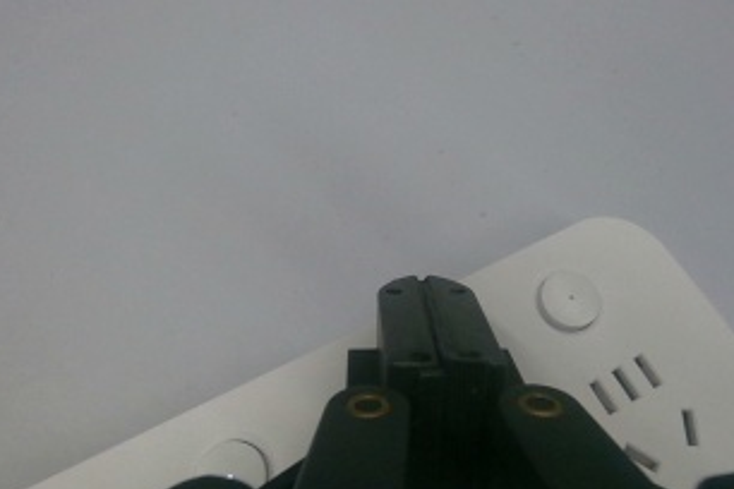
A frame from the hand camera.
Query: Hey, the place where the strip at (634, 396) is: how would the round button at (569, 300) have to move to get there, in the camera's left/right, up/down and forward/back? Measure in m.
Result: Right by 0.012 m, down by 0.021 m, back by 0.007 m.
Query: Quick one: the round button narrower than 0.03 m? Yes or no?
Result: Yes.
